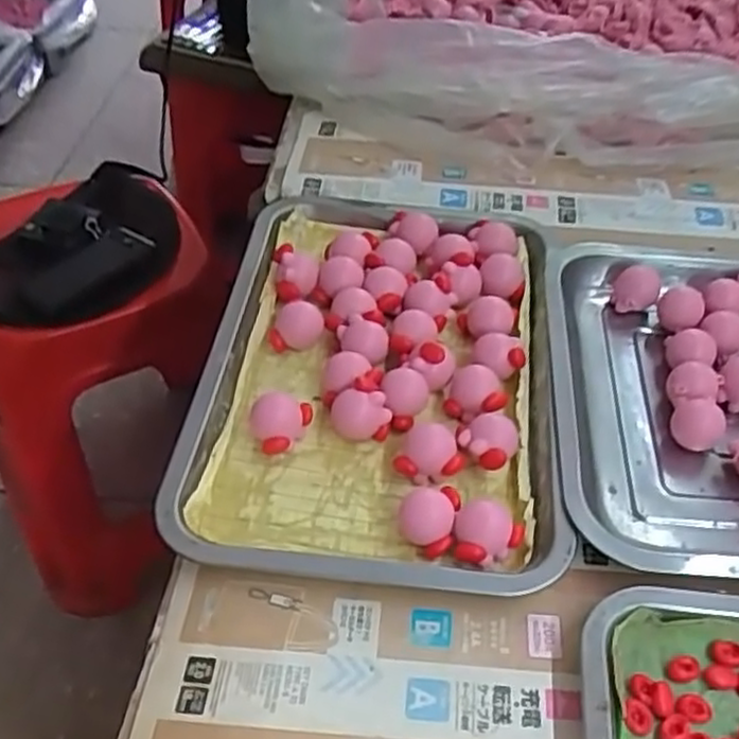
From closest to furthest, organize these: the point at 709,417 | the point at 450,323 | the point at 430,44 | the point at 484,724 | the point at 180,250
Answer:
the point at 484,724 < the point at 709,417 < the point at 450,323 < the point at 430,44 < the point at 180,250

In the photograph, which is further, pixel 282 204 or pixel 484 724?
pixel 282 204

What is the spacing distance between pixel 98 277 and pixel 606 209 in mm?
655

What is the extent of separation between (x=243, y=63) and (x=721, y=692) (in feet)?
4.03

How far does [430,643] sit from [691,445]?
0.644 ft

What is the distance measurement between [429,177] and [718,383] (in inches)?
11.00

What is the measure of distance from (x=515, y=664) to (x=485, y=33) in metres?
0.49

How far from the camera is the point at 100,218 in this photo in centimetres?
103.8

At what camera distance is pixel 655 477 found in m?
0.43

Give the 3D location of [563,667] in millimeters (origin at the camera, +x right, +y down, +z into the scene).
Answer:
(92, 140, 347)

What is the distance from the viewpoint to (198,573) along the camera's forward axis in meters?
0.38

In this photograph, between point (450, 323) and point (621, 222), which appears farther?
point (621, 222)

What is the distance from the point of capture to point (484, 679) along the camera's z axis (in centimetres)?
34.4

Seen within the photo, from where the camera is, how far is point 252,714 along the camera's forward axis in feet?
1.09

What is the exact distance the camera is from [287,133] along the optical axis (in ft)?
2.31

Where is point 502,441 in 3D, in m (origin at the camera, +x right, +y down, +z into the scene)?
(0.073, 0.040, 0.420)

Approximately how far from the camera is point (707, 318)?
1.622ft

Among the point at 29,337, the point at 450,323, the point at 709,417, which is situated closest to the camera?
the point at 709,417

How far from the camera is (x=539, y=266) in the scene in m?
0.54

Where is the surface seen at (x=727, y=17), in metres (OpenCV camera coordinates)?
(0.374, -0.362, 0.843)

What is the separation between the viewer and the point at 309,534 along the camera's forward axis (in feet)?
1.31

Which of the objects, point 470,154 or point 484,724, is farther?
point 470,154

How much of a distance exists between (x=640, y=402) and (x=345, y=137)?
0.35 metres
